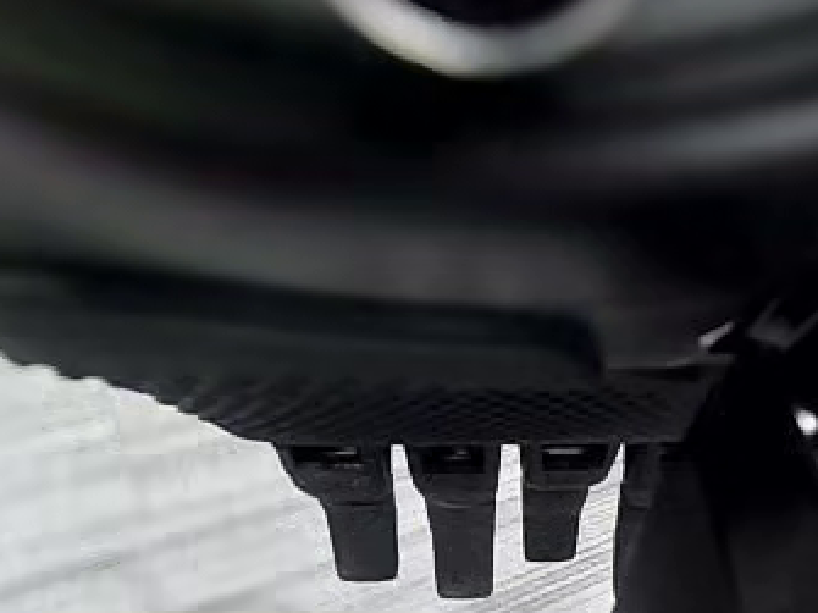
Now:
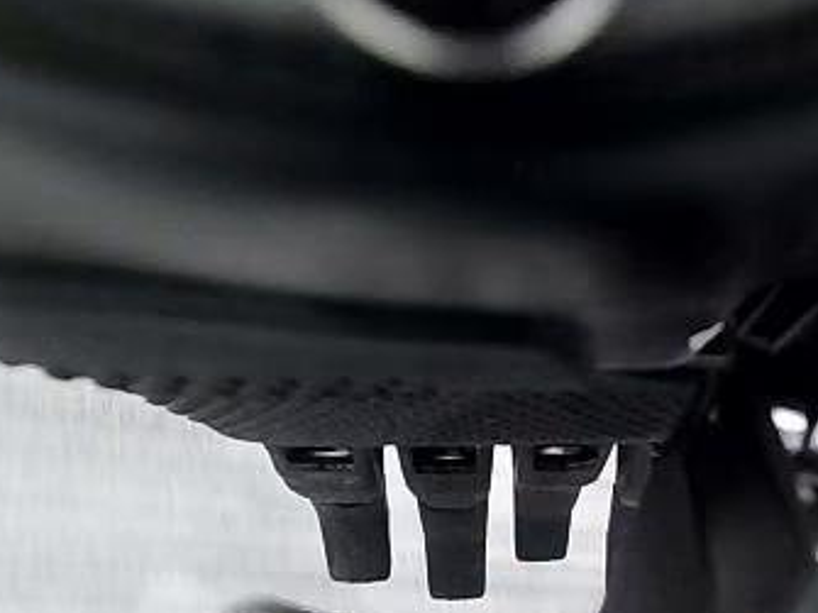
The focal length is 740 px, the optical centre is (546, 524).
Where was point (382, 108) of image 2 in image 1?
on the gripper
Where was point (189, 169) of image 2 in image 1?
on the gripper
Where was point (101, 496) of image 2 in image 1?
out of view
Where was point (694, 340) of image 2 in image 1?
on the gripper
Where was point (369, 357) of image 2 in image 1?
on the gripper
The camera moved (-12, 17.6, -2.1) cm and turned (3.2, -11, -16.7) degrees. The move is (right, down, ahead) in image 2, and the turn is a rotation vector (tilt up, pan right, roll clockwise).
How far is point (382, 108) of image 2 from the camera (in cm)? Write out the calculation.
Same point in image 1: it moves with the camera, so can't triangulate
Estimated depth: about 4.7 cm
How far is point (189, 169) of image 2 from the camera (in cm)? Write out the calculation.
Same point in image 1: it moves with the camera, so can't triangulate
Estimated depth: about 5.0 cm
